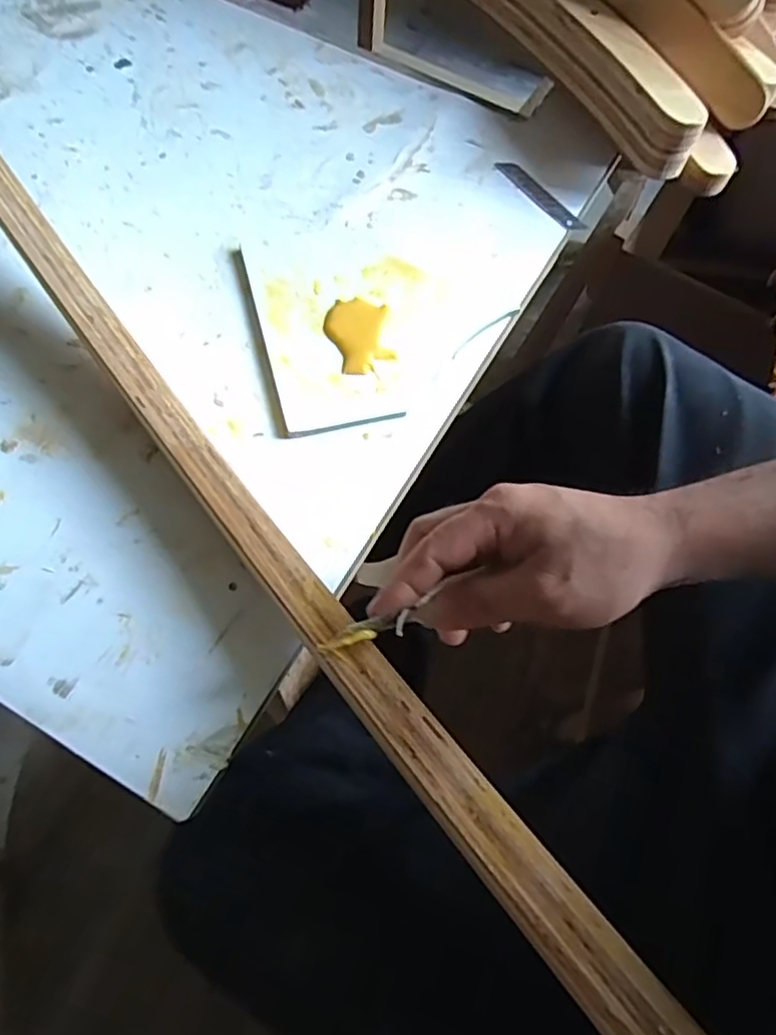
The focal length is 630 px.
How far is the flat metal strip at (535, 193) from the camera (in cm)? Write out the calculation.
Edge pixels: (501, 162), (578, 231)
Real size ≈ 9.0 cm
Apparent size = √((578 - 501)² + (231 - 162)²) = 103 px
Depth = focal length · real size / apparent size = 630 · 9.0 / 103 = 55.0 cm
